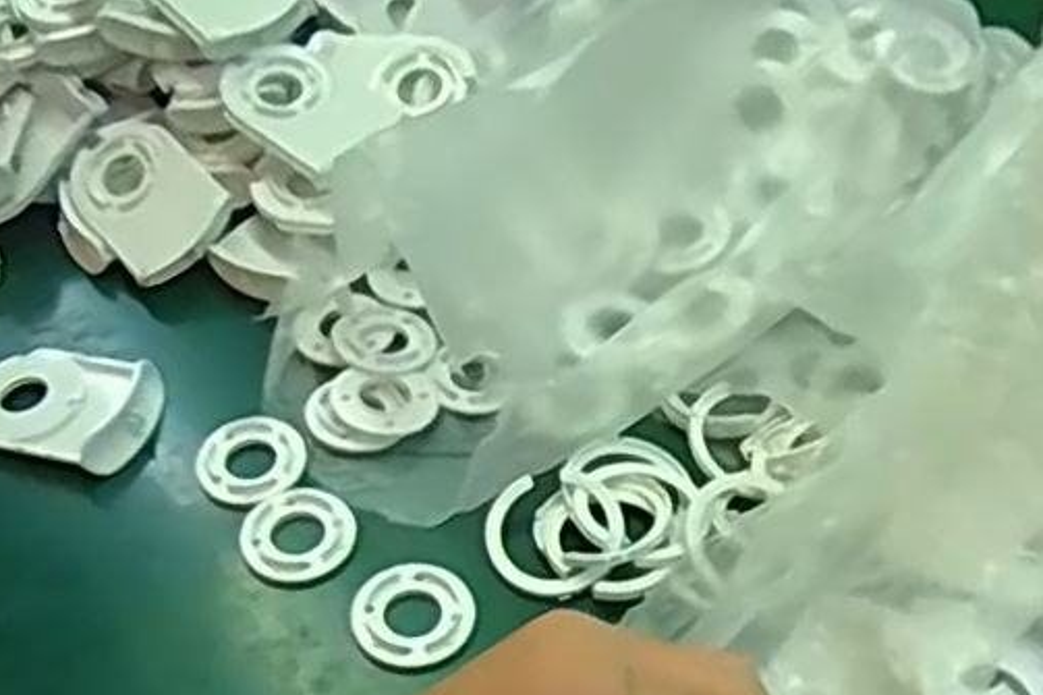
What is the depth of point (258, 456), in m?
0.528
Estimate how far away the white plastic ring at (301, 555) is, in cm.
50.5
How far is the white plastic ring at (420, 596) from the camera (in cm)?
47.4
